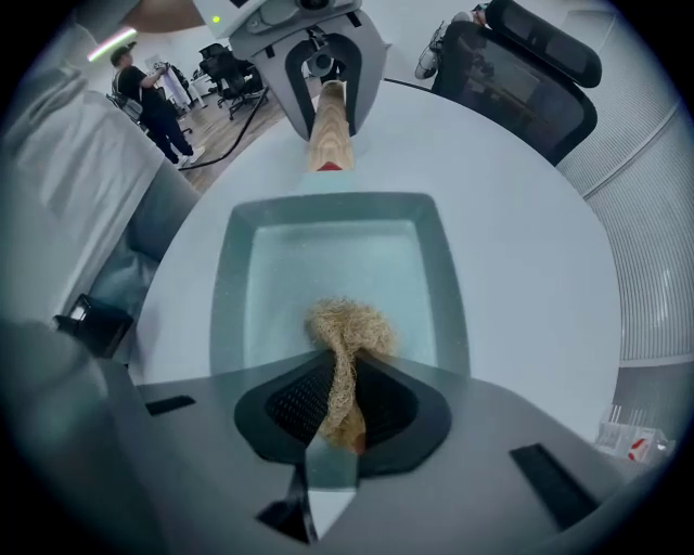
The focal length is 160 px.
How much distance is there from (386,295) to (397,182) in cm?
11.3

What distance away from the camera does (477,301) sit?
11.6cm

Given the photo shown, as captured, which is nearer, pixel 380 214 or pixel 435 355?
pixel 435 355

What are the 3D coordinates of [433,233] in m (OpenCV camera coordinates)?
(0.063, -0.031, 0.114)

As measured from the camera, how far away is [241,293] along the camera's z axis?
0.11 meters

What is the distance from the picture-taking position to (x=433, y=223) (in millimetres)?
113

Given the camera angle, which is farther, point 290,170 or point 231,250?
point 290,170

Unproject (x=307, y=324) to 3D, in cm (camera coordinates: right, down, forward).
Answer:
(-3.0, 3.5, 11.1)

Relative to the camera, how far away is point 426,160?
0.16m

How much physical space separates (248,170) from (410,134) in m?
0.21

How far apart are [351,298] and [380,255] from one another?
3.9 centimetres

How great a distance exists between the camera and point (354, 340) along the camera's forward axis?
0.10 metres

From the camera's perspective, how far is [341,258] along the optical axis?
123 mm

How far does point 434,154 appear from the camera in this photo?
162 mm

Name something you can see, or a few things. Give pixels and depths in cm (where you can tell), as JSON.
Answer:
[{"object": "pan floor", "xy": [325, 256], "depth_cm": 12.3}, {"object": "scrubber", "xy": [350, 324], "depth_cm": 11.0}, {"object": "black office chair", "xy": [522, 64]}]

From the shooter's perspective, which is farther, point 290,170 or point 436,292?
point 290,170

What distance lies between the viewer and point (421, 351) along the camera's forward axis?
0.338ft
